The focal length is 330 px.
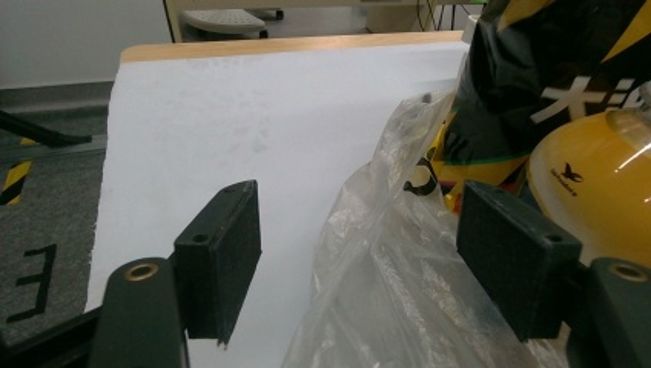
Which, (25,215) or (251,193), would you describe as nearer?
(251,193)

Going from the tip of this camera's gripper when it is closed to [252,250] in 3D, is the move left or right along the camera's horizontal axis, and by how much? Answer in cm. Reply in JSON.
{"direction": "left", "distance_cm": 3.1}

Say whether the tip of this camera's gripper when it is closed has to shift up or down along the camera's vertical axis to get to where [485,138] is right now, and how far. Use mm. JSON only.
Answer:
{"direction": "up", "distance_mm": 29}

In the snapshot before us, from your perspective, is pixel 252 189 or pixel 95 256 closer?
pixel 252 189

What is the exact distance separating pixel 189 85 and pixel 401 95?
0.232 meters

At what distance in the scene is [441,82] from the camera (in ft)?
1.344

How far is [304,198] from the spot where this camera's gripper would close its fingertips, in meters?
0.144

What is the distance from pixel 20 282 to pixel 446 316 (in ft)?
3.364

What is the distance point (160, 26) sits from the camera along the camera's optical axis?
123.3 centimetres

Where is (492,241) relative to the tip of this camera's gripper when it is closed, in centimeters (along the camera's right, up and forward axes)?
(3.2, -0.8, -2.8)

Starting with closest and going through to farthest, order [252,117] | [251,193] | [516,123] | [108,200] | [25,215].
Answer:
1. [251,193]
2. [516,123]
3. [108,200]
4. [252,117]
5. [25,215]

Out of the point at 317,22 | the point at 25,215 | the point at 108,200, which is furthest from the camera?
the point at 317,22

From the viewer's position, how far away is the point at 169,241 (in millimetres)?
216

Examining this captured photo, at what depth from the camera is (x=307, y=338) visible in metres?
0.178

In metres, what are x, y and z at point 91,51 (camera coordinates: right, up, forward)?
(-0.851, 0.482, 1.203)

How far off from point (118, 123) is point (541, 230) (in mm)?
328

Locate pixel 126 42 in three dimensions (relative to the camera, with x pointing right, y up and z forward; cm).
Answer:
(-73.3, 52.4, 122.2)

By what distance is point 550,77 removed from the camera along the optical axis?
136 millimetres

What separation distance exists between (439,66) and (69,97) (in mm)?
1409

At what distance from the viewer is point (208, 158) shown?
274 mm

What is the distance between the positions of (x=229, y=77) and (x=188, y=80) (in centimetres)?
4.4

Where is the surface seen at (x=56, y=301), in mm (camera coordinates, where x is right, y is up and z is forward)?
(-634, -280, 779)

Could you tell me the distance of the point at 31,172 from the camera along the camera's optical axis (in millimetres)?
1036

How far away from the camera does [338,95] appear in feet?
1.193

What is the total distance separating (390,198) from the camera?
225mm

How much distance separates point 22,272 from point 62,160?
41.2 centimetres

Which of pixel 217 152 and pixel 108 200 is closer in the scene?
pixel 108 200
